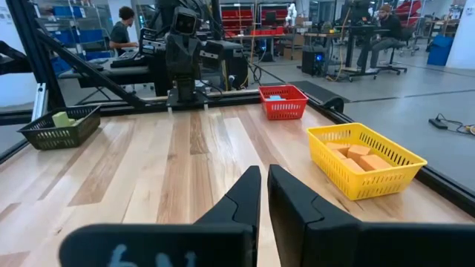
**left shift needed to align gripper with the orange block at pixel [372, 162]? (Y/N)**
N

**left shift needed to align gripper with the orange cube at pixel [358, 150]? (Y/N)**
N

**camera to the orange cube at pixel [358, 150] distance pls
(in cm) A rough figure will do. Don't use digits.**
forty-one centimetres

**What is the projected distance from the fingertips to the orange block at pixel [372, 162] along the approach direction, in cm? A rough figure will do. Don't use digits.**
twenty-four centimetres

